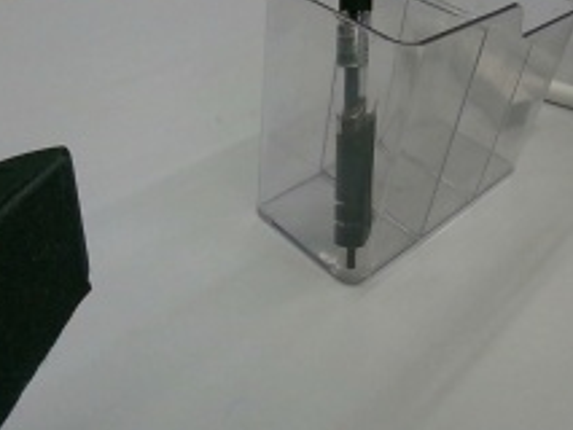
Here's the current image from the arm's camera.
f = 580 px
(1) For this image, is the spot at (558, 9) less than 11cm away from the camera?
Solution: No
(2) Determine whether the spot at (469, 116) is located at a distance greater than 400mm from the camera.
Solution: No
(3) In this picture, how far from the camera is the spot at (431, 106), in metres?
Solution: 0.182m
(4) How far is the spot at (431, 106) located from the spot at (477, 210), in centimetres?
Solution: 9.7cm
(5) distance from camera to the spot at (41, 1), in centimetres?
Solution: 39.0cm
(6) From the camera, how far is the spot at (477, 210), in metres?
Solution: 0.264m
